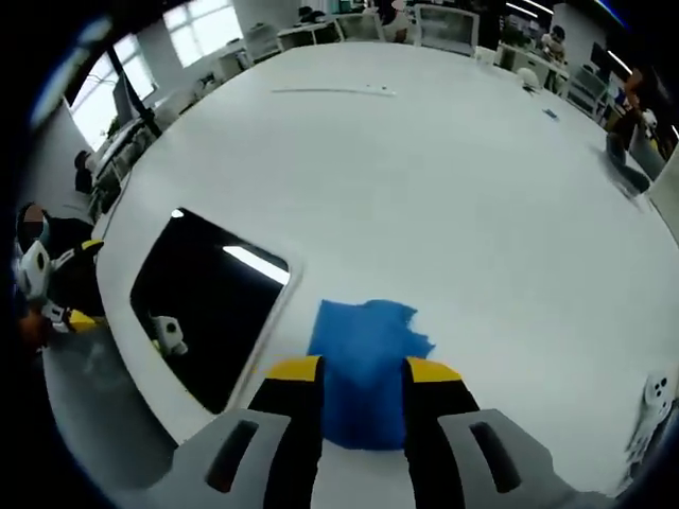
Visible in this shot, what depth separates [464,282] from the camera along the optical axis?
0.167m

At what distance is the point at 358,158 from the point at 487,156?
0.558ft

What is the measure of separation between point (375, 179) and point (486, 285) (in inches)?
5.93

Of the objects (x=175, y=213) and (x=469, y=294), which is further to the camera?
(x=175, y=213)

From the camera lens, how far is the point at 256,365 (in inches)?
6.09

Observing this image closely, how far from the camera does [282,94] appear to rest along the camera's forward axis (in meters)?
0.369

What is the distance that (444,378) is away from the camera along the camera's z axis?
7.8 cm

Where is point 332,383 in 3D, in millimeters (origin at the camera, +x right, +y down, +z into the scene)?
(-13, 80, 129)

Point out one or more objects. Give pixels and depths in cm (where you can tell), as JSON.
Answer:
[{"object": "mirror", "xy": [207, 302]}, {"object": "big white desk", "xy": [424, 191], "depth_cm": 21.1}, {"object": "blue cleaning cloth", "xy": [366, 366], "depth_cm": 13.0}]

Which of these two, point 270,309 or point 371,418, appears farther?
point 270,309

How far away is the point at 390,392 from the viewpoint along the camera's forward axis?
0.122 metres

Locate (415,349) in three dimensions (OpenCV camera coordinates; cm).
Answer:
(4.2, 6.1, 13.8)

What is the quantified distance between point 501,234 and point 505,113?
1.021 ft

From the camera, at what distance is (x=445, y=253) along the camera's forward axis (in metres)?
0.180

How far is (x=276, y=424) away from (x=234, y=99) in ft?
2.203

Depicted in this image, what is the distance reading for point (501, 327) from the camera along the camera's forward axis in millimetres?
147

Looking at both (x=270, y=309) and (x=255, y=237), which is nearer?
(x=270, y=309)

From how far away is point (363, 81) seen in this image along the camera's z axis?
14.10 inches
